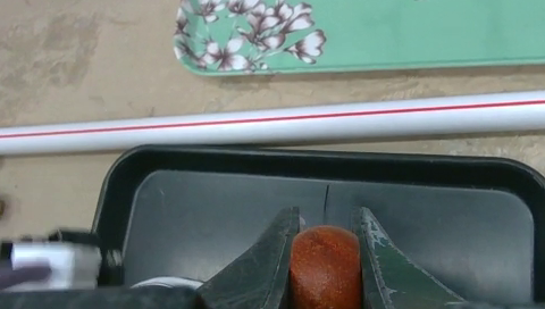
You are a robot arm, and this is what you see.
1. How far away from the viewer does the spot at pixel (x=319, y=181) sit? Measure in cm. Digits only.
36.3
2. Estimate the real-world distance between the spot at pixel (x=43, y=210) and the spot at pixel (x=394, y=102). Measure in cm. Digits only.
33.2
3. What's the extra depth of the spot at pixel (x=170, y=53) beyond the spot at pixel (x=505, y=268)? Measure in cm. Digits only.
16.6
4. What's the distance from my viewpoint to the spot at pixel (x=161, y=74)? Measure in cm. Digits only.
45.8
5. How far back from the lens is the spot at pixel (x=43, y=210)? Measure in cm. Digits only.
47.2
